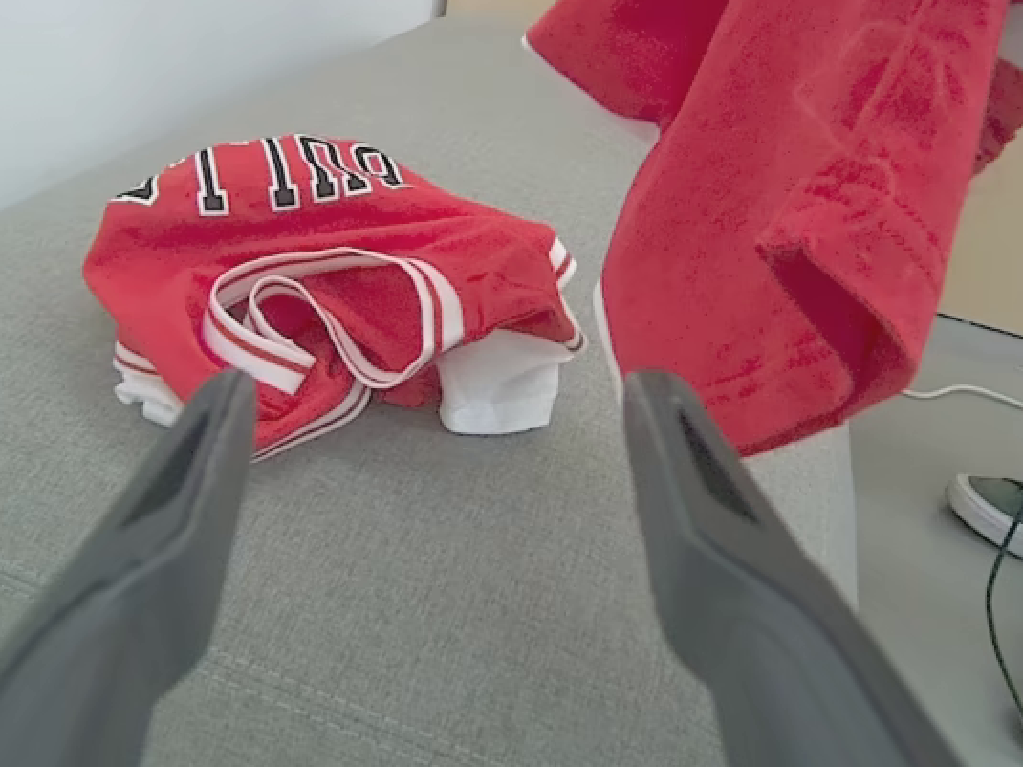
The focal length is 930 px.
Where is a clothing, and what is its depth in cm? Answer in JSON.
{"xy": [291, 266], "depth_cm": 40.4}
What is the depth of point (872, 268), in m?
0.18
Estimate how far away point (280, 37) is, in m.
1.05
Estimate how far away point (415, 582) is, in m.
0.35
